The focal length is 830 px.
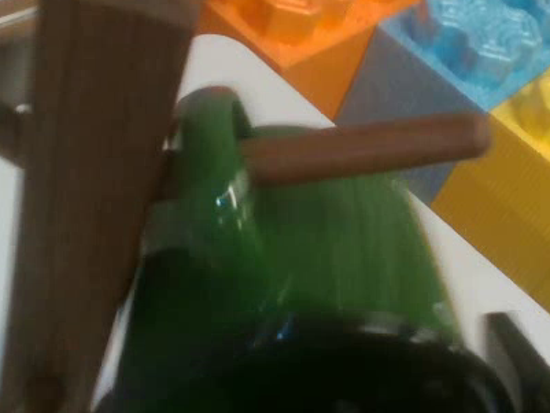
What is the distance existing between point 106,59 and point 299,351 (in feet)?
0.18

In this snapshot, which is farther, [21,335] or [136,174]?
[21,335]

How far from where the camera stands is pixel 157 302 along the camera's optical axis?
15.2 centimetres

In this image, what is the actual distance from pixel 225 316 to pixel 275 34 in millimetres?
660

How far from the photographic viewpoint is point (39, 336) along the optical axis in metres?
0.17

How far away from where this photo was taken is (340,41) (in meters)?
0.82

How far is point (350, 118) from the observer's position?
0.93m

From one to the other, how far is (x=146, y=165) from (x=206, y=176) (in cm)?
1.0

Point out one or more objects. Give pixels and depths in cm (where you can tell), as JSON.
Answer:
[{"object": "green mug", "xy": [294, 277]}, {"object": "wooden mug tree", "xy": [87, 209], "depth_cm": 14.9}, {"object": "peg", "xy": [362, 148], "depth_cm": 14.6}]

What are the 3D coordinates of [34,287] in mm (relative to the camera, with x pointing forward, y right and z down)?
(164, -46, 16)

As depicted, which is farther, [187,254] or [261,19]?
[261,19]

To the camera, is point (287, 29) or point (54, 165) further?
point (287, 29)

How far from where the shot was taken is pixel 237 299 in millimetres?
139

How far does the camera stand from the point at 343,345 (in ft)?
0.44

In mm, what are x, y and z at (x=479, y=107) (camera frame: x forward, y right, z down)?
(822, 204, -99)

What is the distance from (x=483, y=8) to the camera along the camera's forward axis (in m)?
0.86

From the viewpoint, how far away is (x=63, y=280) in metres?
0.16

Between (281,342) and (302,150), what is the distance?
0.04 meters
